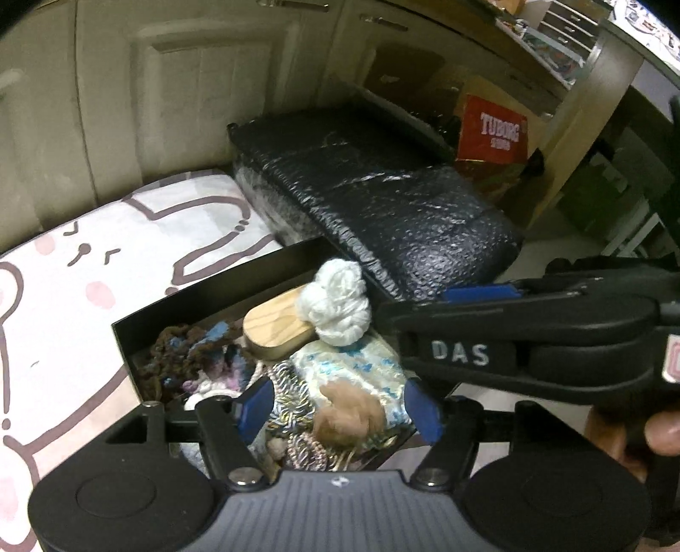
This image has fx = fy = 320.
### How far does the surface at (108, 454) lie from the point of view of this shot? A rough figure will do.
61 mm

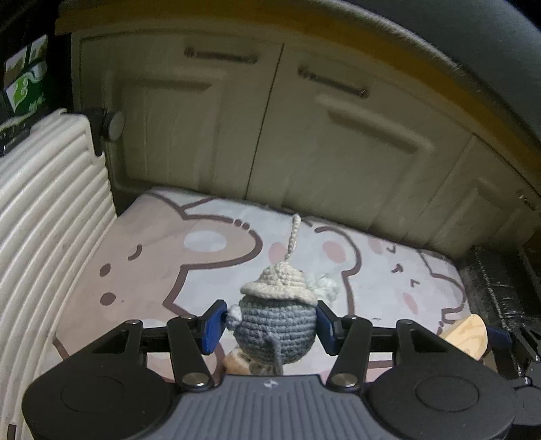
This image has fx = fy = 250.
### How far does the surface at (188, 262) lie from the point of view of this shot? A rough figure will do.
356 mm

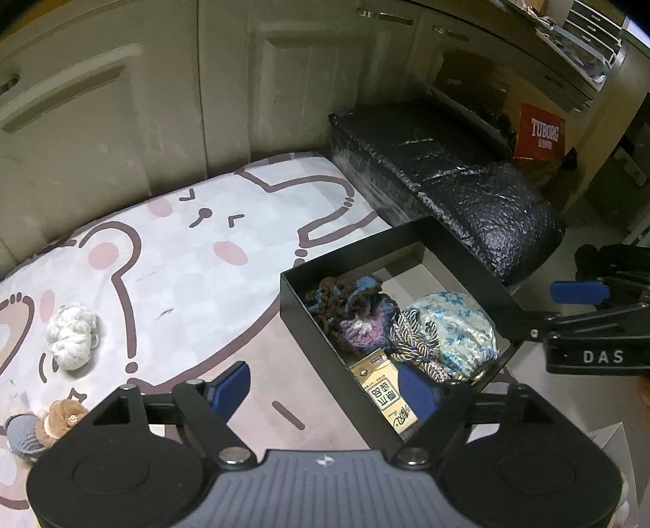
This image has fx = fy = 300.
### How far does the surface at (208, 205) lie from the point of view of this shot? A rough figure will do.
366 mm

